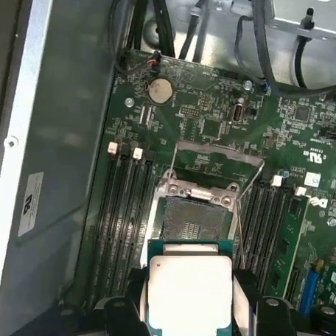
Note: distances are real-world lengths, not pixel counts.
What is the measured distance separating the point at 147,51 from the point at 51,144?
0.151m

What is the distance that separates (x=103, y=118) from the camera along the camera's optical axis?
9.68 inches

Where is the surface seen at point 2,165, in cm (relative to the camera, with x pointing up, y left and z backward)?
(0.1, 5.8, -10.3)

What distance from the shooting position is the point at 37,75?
0.101 m

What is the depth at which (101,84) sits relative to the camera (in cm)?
22.1

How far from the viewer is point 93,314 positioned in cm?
10.3

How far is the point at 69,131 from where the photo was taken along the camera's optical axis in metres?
0.175

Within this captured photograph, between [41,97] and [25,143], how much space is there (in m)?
0.035

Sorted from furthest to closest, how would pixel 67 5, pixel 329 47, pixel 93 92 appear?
pixel 329 47, pixel 93 92, pixel 67 5

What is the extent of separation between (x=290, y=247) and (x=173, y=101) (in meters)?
0.153

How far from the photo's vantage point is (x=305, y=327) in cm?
9.9

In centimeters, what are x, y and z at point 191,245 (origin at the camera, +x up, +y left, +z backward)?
(-4.0, -1.2, -14.8)

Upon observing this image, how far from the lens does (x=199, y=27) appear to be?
0.260m

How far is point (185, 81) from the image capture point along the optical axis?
24.8 centimetres

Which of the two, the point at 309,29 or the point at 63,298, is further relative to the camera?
the point at 63,298

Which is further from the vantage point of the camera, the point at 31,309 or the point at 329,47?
the point at 329,47

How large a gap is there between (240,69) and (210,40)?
0.038 m

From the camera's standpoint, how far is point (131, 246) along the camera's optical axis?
25.6 centimetres

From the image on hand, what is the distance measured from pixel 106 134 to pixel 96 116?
28mm

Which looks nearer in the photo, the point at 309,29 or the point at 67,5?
the point at 67,5

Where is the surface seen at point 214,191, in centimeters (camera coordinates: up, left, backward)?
(-1.9, -3.9, -24.5)

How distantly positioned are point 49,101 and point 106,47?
0.094 meters

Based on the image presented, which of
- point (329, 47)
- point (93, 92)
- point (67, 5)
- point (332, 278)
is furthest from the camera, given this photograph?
point (329, 47)
